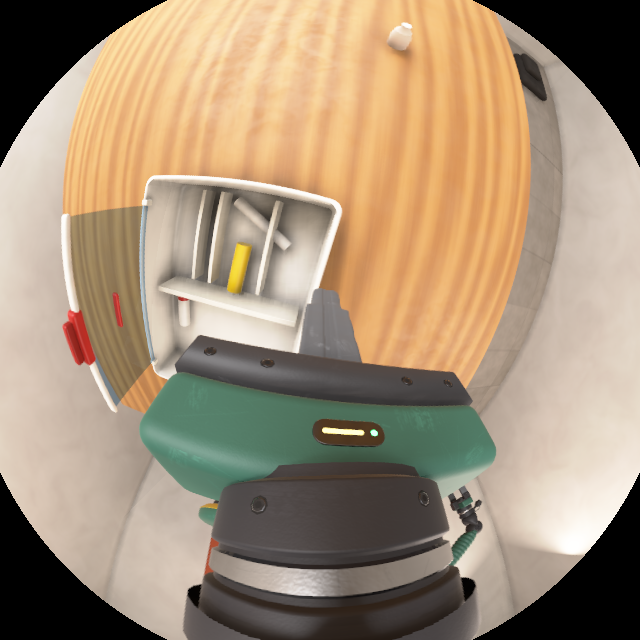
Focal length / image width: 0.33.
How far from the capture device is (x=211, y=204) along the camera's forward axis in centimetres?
26.0

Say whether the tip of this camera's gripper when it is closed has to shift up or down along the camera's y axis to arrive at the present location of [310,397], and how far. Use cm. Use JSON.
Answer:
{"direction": "down", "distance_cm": 3.9}

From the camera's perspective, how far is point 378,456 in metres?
0.043

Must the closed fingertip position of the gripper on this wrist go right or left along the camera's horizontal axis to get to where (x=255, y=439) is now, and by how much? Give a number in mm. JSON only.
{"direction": "left", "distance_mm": 18}

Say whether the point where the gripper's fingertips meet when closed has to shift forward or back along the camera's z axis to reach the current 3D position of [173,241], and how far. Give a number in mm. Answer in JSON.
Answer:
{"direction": "forward", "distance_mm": 99}

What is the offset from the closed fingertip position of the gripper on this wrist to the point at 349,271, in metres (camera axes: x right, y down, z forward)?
(0.043, -0.061, 0.143)

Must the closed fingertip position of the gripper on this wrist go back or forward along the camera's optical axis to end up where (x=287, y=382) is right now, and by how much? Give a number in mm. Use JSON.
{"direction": "back", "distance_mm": 123}

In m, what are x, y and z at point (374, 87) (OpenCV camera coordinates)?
(0.085, -0.362, 0.181)

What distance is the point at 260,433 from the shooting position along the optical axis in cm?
4.4

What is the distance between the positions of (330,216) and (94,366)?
37.0cm

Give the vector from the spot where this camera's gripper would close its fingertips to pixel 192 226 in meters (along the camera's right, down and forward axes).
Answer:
(-0.209, -0.136, 0.095)

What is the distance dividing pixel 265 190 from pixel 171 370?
35.5 centimetres

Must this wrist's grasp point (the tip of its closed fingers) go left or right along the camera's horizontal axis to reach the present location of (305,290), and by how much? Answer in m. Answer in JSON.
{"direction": "left", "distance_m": 0.026}

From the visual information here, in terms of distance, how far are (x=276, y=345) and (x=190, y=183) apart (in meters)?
0.311

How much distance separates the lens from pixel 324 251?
0.224 meters

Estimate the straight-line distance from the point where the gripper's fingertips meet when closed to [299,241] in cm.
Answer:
15.4

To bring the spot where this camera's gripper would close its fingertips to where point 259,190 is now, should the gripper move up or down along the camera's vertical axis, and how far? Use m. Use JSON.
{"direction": "up", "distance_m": 0.147}

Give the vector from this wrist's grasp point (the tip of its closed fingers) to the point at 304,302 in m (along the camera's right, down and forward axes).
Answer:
(-0.028, -0.013, 0.156)

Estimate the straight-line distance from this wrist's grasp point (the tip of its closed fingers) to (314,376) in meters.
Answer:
0.123

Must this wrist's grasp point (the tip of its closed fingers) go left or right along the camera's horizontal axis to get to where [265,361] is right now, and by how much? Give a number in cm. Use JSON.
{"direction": "left", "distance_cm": 2.1}
